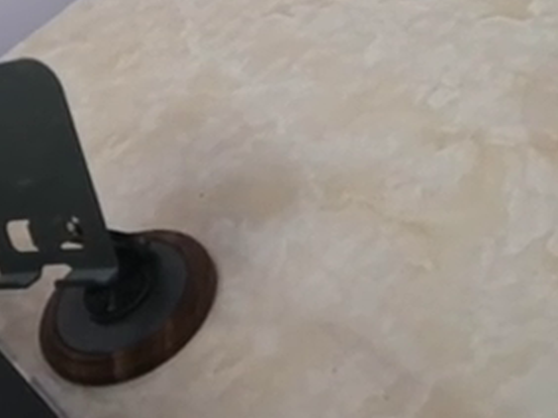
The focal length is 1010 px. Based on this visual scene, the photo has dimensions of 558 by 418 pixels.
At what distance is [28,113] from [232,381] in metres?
0.142

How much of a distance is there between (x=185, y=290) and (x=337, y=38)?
199mm

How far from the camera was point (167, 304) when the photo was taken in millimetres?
463

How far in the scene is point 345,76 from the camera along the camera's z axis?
0.558 metres

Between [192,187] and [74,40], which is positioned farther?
[74,40]

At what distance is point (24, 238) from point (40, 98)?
77 millimetres

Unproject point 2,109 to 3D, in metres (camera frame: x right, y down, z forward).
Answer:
(-0.115, -0.042, 0.411)

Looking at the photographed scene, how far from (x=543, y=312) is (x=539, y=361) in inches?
0.96

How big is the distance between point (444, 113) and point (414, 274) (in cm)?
10.6

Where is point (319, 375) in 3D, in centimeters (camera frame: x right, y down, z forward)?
(1.7, 6.8, 41.4)

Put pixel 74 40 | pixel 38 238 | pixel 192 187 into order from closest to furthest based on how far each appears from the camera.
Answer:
1. pixel 38 238
2. pixel 192 187
3. pixel 74 40

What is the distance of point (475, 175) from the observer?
46.6 centimetres

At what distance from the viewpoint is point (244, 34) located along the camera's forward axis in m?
0.629

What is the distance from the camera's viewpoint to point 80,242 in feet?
1.415

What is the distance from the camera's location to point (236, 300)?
1.519 feet

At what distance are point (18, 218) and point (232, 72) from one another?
20.6 centimetres

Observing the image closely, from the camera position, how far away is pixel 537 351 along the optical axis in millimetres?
384

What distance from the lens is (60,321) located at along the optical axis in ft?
1.578

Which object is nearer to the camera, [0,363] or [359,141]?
[0,363]

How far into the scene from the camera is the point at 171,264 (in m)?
0.481

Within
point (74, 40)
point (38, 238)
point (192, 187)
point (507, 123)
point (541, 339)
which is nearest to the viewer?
point (541, 339)

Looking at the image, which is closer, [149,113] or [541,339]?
[541,339]

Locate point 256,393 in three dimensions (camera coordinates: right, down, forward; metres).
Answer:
(-0.009, 0.077, 0.419)
